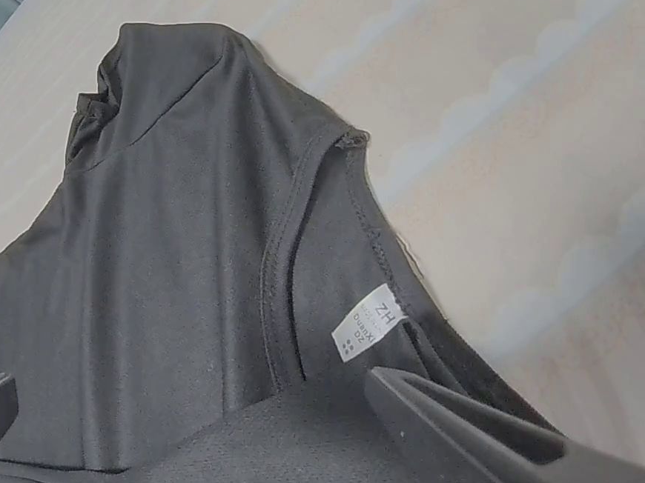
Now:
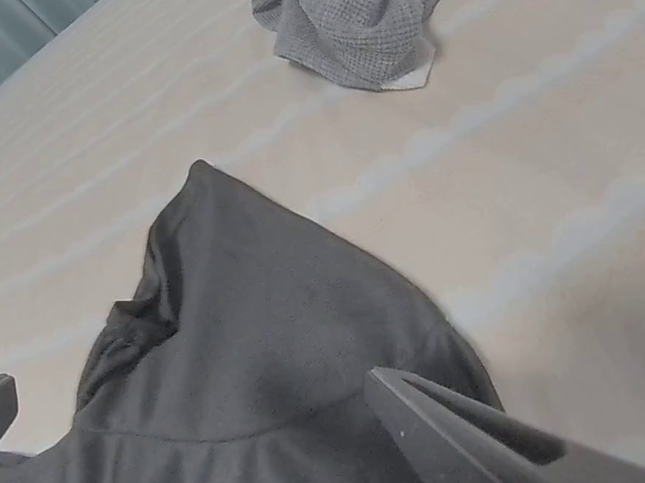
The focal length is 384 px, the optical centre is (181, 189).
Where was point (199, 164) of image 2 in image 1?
[124, 25]
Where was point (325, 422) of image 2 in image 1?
[184, 98]
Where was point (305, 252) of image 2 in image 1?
[175, 37]
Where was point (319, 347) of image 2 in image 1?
[180, 70]
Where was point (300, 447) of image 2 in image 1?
[174, 114]
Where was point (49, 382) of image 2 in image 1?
[51, 180]
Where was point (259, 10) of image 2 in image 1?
out of view
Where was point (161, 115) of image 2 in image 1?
[107, 17]
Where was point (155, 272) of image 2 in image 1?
[104, 83]
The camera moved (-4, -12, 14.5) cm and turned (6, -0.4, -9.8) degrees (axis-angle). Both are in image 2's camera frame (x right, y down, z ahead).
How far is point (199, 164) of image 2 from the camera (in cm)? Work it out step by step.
Same point in image 1: (124, 25)
Lens distortion: too large to triangulate
Depth ≈ 25.0 cm
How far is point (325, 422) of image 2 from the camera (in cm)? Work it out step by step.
Same point in image 1: (184, 98)
Lens distortion: too large to triangulate
Depth ≈ 12.3 cm
